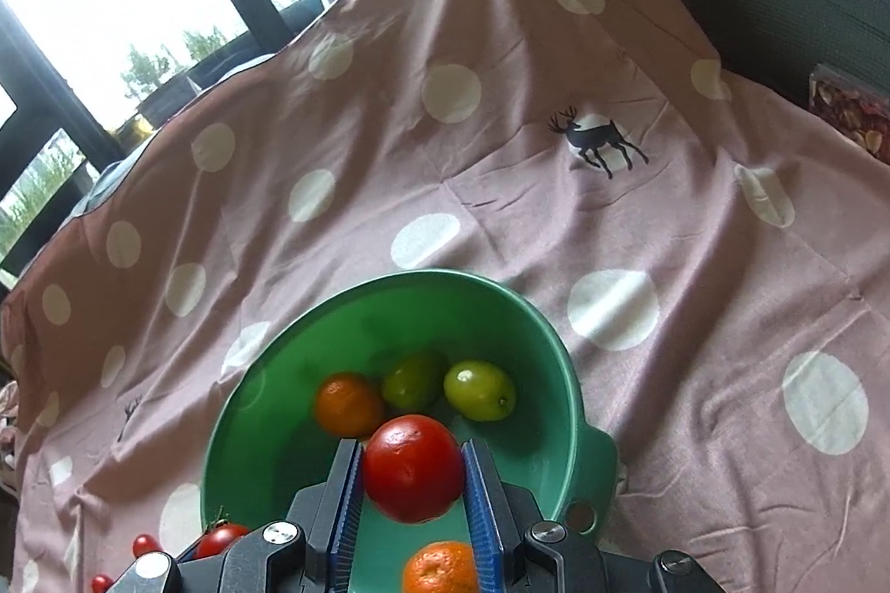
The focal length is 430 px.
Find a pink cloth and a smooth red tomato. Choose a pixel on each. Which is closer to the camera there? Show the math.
Pink cloth: pixel (761, 304), depth ≈ 22.2 cm
Smooth red tomato: pixel (414, 462), depth ≈ 10.9 cm
Comparison: 10.9 < 22.2
Answer: smooth red tomato
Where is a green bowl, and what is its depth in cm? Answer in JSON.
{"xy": [269, 449], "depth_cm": 26.8}
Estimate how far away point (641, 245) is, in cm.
29.0
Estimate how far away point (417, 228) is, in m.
0.399
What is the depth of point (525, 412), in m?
0.240
